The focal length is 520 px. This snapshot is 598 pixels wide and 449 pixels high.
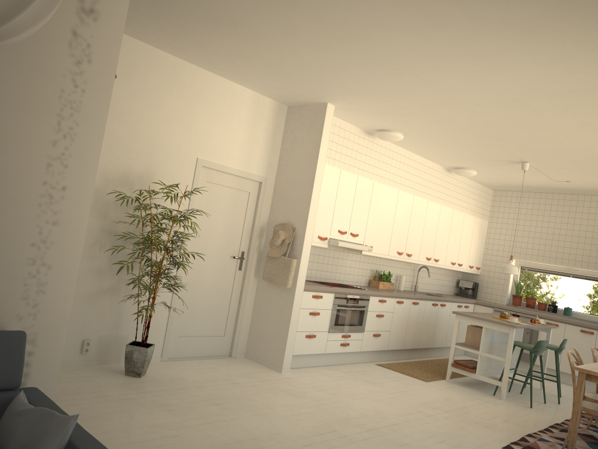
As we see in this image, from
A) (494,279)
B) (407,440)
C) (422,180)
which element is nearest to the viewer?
(407,440)

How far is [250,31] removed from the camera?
3974 mm

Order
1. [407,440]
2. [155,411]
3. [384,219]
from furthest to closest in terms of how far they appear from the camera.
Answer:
[384,219]
[407,440]
[155,411]

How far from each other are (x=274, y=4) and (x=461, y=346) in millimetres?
4659

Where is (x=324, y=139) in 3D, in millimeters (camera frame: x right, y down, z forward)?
(279, -872, 5562)

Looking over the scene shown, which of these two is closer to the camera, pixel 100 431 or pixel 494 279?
pixel 100 431

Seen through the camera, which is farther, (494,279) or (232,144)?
(494,279)

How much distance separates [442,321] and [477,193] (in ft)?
7.83

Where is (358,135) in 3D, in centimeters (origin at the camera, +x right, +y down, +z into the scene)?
(73, -105, 642)

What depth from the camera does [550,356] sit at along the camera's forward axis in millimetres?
7729

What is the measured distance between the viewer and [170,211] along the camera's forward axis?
424cm

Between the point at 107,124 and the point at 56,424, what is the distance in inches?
124

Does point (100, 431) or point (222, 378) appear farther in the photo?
point (222, 378)

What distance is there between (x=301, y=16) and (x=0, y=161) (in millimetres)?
2150

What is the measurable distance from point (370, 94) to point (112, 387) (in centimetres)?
346

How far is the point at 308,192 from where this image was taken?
5.54m

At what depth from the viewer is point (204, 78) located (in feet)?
16.8

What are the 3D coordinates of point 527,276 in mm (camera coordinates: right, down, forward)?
(3895, 958, 8844)

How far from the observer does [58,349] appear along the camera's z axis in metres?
2.60

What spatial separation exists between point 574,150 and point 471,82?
2261mm

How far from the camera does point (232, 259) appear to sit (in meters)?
5.63

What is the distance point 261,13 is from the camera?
3611 millimetres

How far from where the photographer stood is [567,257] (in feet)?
27.2
